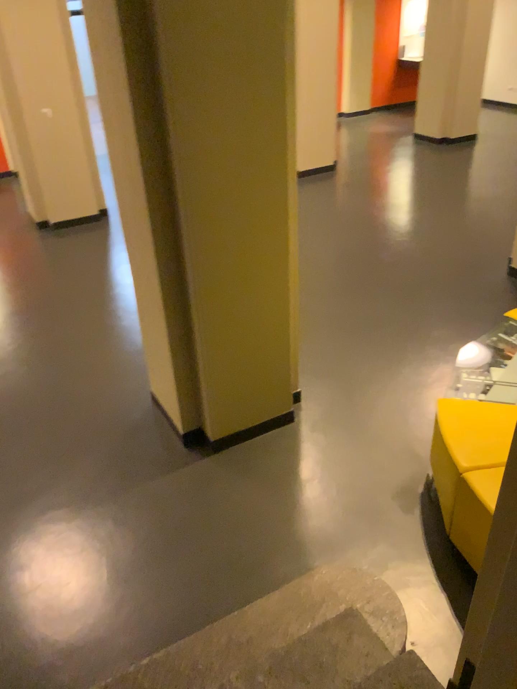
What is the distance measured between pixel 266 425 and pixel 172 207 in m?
1.47

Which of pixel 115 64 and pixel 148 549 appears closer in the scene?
pixel 115 64

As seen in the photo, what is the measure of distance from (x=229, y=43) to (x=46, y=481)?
241 centimetres

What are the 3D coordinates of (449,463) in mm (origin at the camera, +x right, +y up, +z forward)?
(864, -566, 2582)

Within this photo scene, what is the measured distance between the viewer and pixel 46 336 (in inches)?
178

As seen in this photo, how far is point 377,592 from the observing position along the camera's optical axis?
237 centimetres

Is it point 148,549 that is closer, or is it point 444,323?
point 148,549

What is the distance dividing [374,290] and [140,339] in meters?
2.19

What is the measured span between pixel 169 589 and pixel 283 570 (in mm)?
516

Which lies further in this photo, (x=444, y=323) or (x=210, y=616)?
(x=444, y=323)

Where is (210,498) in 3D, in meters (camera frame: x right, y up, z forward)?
(-0.25, -0.85, 3.04)

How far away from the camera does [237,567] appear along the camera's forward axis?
2650mm

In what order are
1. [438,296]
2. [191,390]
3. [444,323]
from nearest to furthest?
[191,390] → [444,323] → [438,296]

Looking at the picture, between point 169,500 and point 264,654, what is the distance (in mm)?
1095

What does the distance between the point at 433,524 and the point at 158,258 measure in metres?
1.87

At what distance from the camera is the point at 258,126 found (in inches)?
101

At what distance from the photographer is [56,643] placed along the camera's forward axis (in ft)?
7.86

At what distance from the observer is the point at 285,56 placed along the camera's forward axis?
249cm

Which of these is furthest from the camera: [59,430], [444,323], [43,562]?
[444,323]

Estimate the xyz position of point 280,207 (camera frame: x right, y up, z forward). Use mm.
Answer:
(111, 636, 2816)

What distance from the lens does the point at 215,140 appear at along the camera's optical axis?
2492 mm

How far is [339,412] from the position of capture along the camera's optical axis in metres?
3.58

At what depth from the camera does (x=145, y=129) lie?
246cm
